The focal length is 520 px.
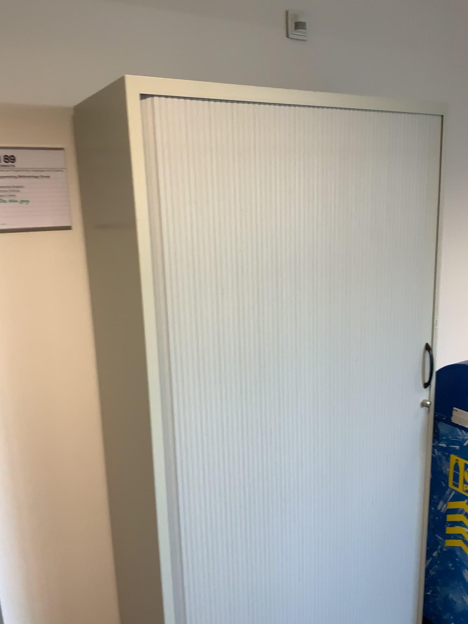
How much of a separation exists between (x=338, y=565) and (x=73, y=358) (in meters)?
1.05

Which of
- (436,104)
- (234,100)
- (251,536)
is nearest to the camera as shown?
(234,100)

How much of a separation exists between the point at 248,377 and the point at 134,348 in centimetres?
31

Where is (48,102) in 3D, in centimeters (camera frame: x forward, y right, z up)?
(139, -49, 54)

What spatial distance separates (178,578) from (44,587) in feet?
1.71

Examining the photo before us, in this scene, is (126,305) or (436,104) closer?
(126,305)

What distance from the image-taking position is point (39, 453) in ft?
4.97

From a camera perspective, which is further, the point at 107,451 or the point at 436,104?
the point at 436,104

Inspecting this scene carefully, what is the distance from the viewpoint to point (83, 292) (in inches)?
59.8

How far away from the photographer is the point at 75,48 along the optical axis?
140cm

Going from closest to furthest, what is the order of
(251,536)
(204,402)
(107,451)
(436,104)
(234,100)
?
(234,100)
(204,402)
(251,536)
(107,451)
(436,104)

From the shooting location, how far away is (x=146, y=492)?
50.7 inches

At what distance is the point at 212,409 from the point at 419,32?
5.67 ft

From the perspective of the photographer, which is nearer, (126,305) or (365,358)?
(126,305)

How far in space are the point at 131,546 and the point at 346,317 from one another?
0.88 meters

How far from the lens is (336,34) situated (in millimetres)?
1847

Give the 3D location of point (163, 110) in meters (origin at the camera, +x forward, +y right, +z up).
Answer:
(1.12, -0.15, 0.42)

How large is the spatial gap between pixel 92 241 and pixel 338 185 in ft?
2.26

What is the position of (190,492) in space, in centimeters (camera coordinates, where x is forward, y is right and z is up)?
(132, -11, -47)

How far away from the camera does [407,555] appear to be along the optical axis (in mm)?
1837

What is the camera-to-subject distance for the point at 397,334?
1.62 metres

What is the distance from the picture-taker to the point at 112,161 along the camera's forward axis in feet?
3.96

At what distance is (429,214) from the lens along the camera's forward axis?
5.34 ft
